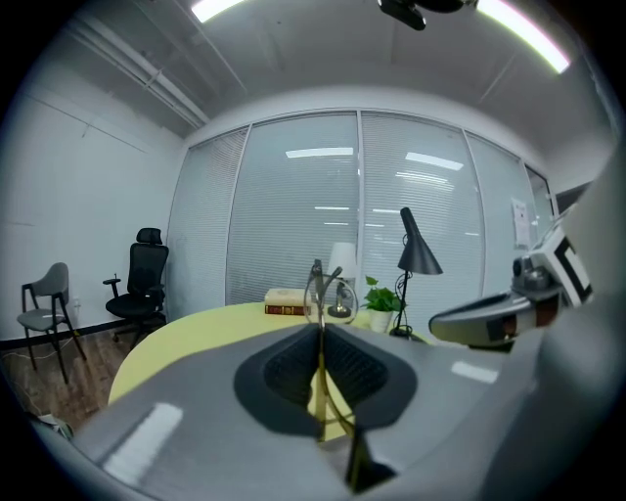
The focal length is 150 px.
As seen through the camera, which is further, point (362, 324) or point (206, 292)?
point (206, 292)

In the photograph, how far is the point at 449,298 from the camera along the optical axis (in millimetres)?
847

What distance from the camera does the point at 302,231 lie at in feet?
3.505

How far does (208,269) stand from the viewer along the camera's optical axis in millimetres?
1206

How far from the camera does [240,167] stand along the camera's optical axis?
3.964ft

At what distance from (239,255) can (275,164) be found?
0.837m

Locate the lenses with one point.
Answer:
(327, 289)

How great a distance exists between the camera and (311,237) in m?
1.055

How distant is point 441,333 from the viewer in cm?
11.0

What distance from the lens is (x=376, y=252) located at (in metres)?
0.967

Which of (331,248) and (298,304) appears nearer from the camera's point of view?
(298,304)

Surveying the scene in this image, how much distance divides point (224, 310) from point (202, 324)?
0.172 meters

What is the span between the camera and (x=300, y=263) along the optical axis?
3.464ft

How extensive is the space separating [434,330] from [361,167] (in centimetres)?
116.6

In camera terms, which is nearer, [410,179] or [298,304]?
[298,304]

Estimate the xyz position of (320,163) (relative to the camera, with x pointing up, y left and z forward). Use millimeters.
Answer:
(688, -37, 1079)

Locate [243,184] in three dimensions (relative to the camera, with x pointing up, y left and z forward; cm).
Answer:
(59.3, 65.5, 119.0)

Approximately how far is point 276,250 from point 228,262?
0.474 m
